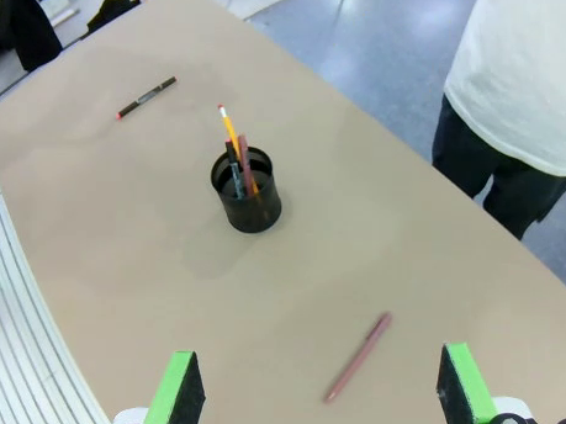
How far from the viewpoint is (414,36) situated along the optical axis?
2.198 m

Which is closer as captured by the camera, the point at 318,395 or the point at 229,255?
the point at 318,395

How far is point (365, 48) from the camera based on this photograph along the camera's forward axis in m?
2.180

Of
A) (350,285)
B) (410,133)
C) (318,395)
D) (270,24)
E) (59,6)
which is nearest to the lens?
(318,395)

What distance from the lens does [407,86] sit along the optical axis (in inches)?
79.48

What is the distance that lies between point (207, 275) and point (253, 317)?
0.299 feet

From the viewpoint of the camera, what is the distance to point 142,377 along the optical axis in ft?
1.821

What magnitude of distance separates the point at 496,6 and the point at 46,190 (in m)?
0.816

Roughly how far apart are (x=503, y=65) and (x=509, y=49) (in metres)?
0.037

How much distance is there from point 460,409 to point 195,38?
0.912 metres

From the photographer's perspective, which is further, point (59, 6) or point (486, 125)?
point (59, 6)

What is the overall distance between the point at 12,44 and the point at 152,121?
1516mm

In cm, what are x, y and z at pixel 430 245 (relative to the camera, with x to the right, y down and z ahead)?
(20.6, 4.6, 59.9)

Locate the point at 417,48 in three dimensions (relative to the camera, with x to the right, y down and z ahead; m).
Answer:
(0.684, -0.854, 2.146)

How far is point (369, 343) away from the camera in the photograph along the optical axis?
0.540 metres

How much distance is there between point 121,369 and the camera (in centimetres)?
56.3

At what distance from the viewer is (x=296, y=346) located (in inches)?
21.82

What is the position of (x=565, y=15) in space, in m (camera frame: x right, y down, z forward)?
(0.385, -0.280, 0.492)

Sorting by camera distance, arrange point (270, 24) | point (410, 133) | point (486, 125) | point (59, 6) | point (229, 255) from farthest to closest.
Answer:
point (59, 6)
point (270, 24)
point (410, 133)
point (486, 125)
point (229, 255)

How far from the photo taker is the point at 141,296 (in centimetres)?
61.4

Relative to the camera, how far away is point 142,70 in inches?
33.64

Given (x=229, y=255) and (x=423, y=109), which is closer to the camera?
(x=229, y=255)

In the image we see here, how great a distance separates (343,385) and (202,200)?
34.3 cm
